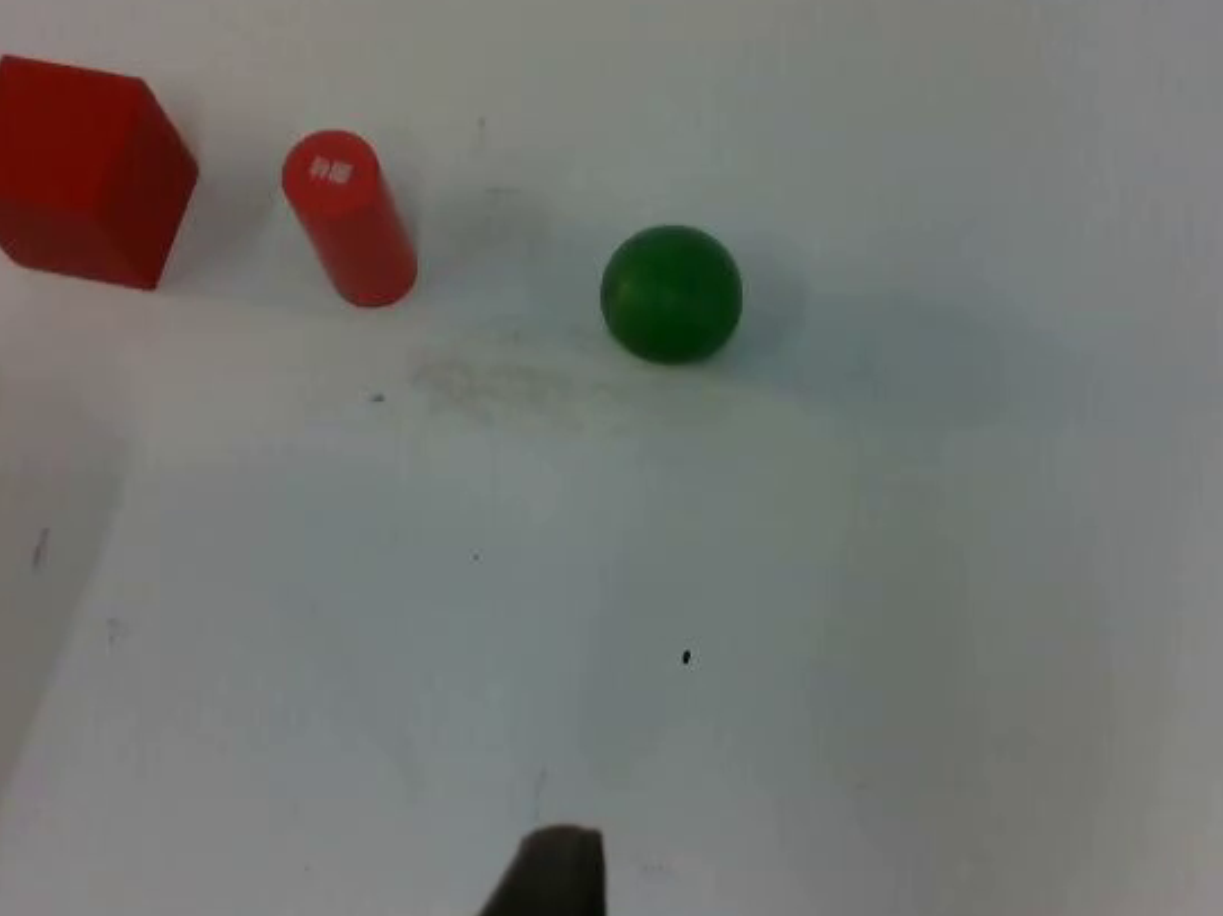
(1) depth of the cube at <71, 170>
Give it in cm. Just the number.
Solution: 41.6
(2) How wide is the cylinder at <353, 219>, for grasping purposes, in cm? Just the number.
Solution: 2.7
(3) I want to know how far the cube at <71, 170> is from the cylinder at <353, 219>. Give it in cm. Just the number.
Solution: 8.9
(4) The cylinder at <353, 219> is how far from the camera, in cm? Just the number.
Solution: 40.5
